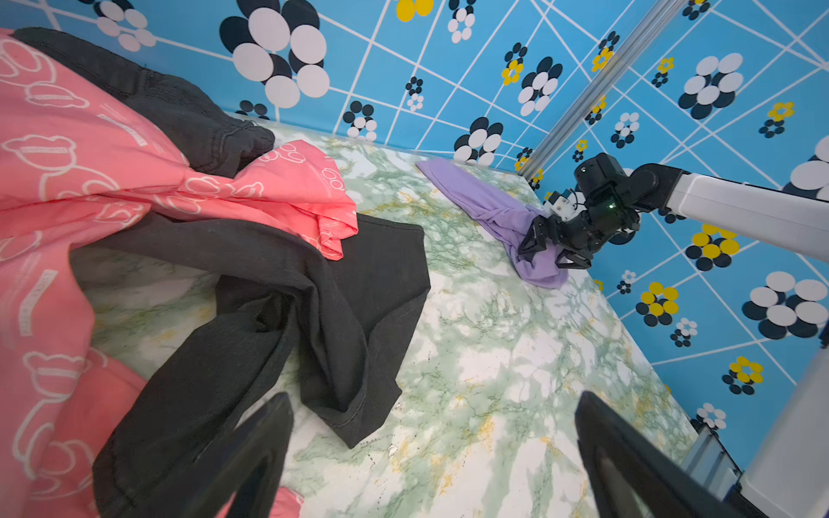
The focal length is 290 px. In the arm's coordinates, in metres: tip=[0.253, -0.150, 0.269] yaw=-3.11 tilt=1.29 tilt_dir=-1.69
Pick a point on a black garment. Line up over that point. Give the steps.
Black garment: pixel (220, 143)
Going straight down, the gripper lands at: (292, 499)
Error right in the image ~ -0.169 m
Error up in the image ~ 0.249 m
Image right, in the arm's axes = (cos(yaw), sin(yaw)) = (cos(-3.11), sin(-3.11)) = (-1.000, -0.032)
Image up, in the arm's axes = (-sin(yaw), cos(yaw)) = (0.032, -1.000)
Move = error right * image right + error up * image up = -0.169 * (-1.000, -0.032) + 0.249 * (0.032, -1.000) = (0.177, -0.244) m
New position = tip + move = (0.253, -0.150) + (0.177, -0.244) = (0.430, -0.394) m
Distance to move = sqrt(0.177**2 + (-0.244)**2) = 0.301 m
Lined up before the move (within 0.02 m)? 0.301 >= 0.02, so no
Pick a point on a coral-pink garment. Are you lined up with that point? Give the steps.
Coral-pink garment: pixel (93, 168)
Going straight down, the gripper lands at: (292, 499)
Error right in the image ~ -0.214 m
Error up in the image ~ 0.161 m
Image right, in the arm's axes = (cos(yaw), sin(yaw)) = (cos(-3.11), sin(-3.11)) = (-1.000, -0.032)
Image up, in the arm's axes = (-sin(yaw), cos(yaw)) = (0.032, -1.000)
Move = error right * image right + error up * image up = -0.214 * (-1.000, -0.032) + 0.161 * (0.032, -1.000) = (0.219, -0.154) m
New position = tip + move = (0.253, -0.150) + (0.219, -0.154) = (0.472, -0.304) m
Distance to move = sqrt(0.219**2 + (-0.154)**2) = 0.268 m
Lined up (within 0.02 m)? 0.268 >= 0.02, so no
